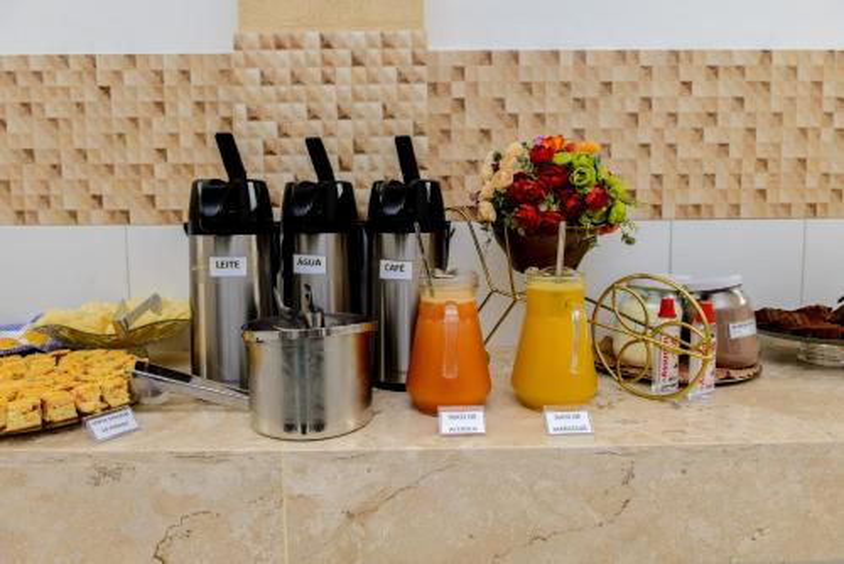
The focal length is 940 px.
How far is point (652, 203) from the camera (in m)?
1.967
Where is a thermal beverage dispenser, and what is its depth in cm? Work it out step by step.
Location: (227, 265)
Endpoints: (223, 380), (233, 137)
Size in the image = √((233 - 223)² + (380 - 137)²) = 243 px
Actual size ≈ 41.9 cm
Distance from the camera = focal length · actual size / size in the image = 940 · 41.9 / 243 = 162.1 cm
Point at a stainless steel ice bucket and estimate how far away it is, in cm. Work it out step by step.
Location: (309, 375)
Endpoints: (250, 395), (372, 355)
Size in the image = √((372 - 250)² + (395 - 355)²) = 128 px
Actual size ≈ 19.3 cm
Distance from the camera = focal length · actual size / size in the image = 940 · 19.3 / 128 = 141.7 cm
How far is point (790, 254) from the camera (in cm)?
200.1
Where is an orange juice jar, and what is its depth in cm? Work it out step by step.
Location: (448, 345)
Endpoints: (446, 404), (449, 274)
Size in the image = √((449 - 446)² + (404 - 274)²) = 130 px
Actual size ≈ 20.5 cm
Distance from the camera = focal length · actual size / size in the image = 940 · 20.5 / 130 = 148.2 cm
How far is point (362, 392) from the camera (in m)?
1.466
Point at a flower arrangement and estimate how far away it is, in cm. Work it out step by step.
Location: (552, 189)
Endpoints: (481, 178), (633, 203)
Size in the image = √((633 - 481)² + (203 - 178)²) = 154 px
Actual size ≈ 25.8 cm
Distance from the camera = focal length · actual size / size in the image = 940 · 25.8 / 154 = 157.5 cm
